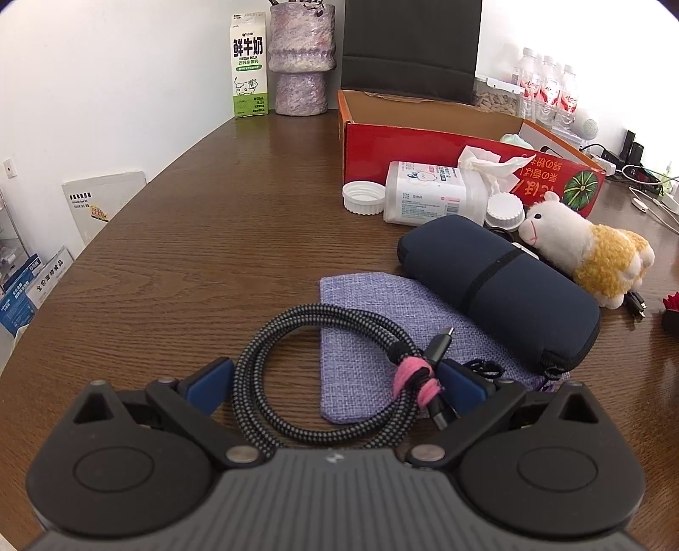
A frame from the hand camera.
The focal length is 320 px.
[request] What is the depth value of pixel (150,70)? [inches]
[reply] Roughly 22.3in.
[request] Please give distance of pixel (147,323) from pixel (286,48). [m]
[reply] They're about 0.538m apart.
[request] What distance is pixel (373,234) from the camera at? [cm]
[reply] Close to 25.2cm.
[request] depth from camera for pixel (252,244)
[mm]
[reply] Maybe 240mm.
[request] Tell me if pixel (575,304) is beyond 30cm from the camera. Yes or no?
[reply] no
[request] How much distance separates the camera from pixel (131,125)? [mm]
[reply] Approximately 668mm.
